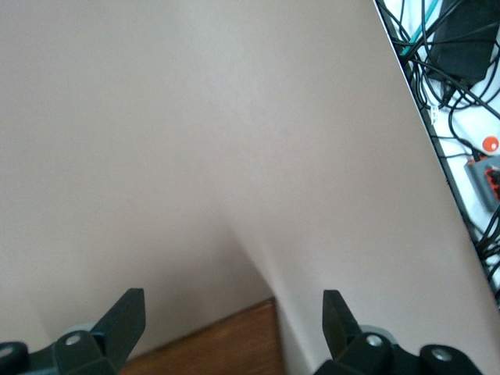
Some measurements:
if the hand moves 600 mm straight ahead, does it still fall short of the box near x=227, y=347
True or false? false
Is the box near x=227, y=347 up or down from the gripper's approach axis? Go down.
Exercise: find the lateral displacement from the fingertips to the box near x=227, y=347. Close to 2.6 cm to the left.
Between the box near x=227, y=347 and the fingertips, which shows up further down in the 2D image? The box near x=227, y=347 is further down in the 2D image.
